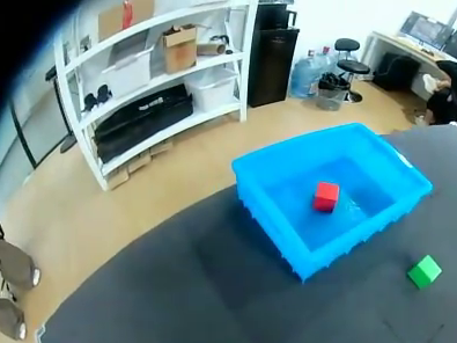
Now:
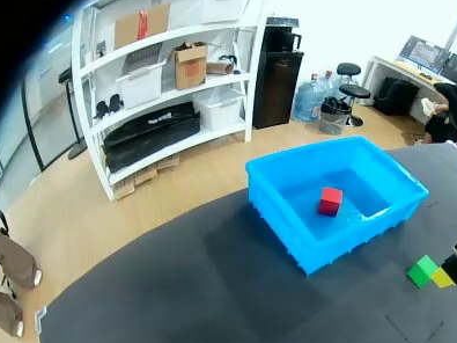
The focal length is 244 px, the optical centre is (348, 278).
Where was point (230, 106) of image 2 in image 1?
[224, 86]
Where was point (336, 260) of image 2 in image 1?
[332, 262]
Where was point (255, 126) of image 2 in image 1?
[250, 105]
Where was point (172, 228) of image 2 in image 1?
[162, 233]
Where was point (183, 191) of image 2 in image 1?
[178, 176]
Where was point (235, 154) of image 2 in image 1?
[230, 135]
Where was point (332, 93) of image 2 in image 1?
[330, 69]
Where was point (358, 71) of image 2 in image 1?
[356, 46]
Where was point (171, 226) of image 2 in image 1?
[161, 231]
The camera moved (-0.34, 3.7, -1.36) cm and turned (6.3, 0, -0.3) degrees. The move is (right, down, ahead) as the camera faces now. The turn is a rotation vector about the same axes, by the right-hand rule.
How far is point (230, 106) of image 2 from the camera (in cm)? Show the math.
Same point in image 1: (224, 86)
Lens distortion: too large to triangulate
Estimated depth ≈ 116.8 cm
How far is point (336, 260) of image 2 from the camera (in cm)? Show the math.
Same point in image 1: (332, 262)
Lens distortion: small
Corrected for the turn = (332, 262) rotated by (-6.3, 0, 0.3) degrees = (332, 289)
Shift in y = 289 - 260 = 29 px
Pixels from centre = 289 - 278 = 11 px
Depth = (focal length × move down - pixels from centre × move ahead) / shift = (244 × 3.7 - 11 × (-1.36)) / 29 = (902.8 - (-14.96)) / 29 = 917.76 / 29 = 31.6 cm
